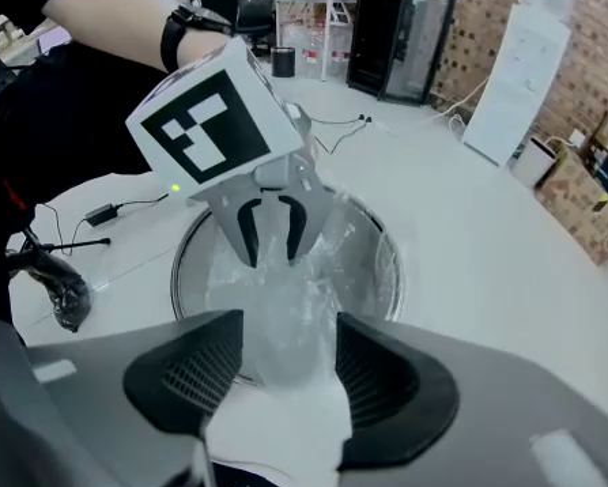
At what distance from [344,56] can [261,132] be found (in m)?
2.05

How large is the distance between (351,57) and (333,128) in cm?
88.6

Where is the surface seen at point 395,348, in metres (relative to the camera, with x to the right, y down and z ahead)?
(0.035, 0.041, 0.073)

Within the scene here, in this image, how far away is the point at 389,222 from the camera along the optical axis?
62.6 cm

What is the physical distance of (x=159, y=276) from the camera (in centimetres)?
49.1

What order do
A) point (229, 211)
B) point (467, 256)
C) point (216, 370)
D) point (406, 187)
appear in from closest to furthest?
point (216, 370), point (229, 211), point (467, 256), point (406, 187)

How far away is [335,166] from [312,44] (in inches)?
56.65

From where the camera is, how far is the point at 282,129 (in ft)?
0.31

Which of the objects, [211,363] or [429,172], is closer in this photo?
[211,363]

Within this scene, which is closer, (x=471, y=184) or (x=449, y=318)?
(x=449, y=318)

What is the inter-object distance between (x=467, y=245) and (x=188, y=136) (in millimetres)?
786

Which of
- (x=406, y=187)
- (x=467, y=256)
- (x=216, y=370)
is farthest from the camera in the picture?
(x=406, y=187)

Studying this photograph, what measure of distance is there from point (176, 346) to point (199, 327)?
1.8 cm

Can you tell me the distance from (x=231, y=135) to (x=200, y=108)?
0.80 inches

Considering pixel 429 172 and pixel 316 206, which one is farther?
pixel 429 172

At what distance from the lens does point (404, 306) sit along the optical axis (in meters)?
0.49

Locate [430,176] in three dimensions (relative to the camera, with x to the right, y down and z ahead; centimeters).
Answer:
(54.4, -27.2, 77.1)

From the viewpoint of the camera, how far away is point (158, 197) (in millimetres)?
638

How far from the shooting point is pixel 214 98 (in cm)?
7.0

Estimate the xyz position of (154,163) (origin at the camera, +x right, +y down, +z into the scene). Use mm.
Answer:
(-81, -41, 89)

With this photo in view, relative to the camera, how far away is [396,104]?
4.000 feet

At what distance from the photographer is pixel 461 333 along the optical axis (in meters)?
0.45

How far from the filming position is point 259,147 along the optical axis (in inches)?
3.90
